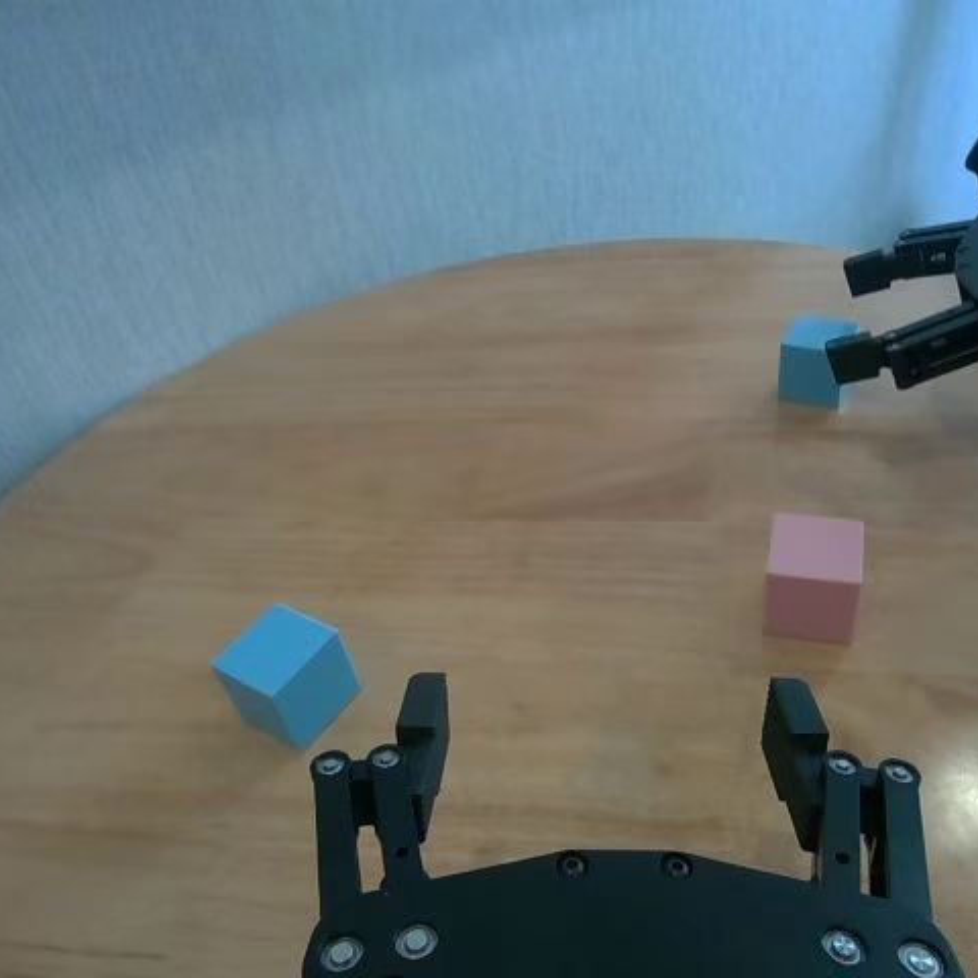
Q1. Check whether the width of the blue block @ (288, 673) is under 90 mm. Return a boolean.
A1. True

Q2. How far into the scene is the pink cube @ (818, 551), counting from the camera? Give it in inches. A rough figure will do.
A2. 10

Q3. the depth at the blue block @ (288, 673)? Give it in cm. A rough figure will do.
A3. 25

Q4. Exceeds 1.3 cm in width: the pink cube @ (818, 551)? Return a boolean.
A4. True

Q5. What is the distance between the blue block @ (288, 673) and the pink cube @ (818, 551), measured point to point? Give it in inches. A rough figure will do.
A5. 7

